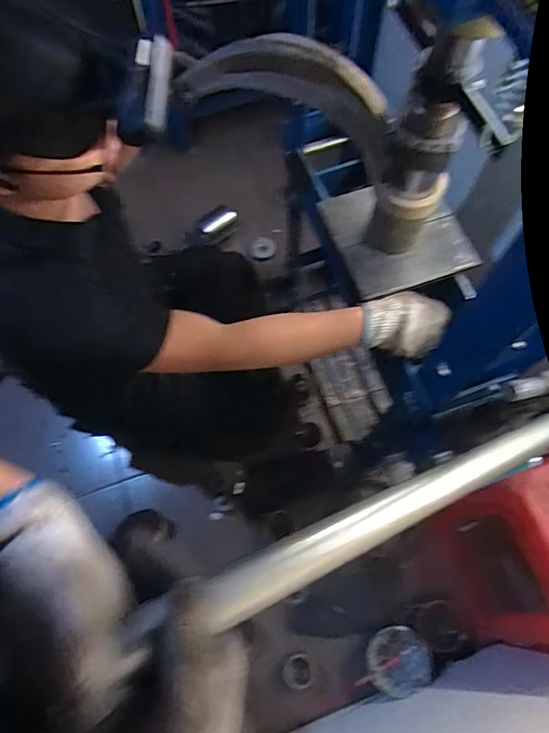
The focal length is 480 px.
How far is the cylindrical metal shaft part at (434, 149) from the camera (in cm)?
61.0
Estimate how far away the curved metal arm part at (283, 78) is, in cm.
67.2
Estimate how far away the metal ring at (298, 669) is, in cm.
106.0
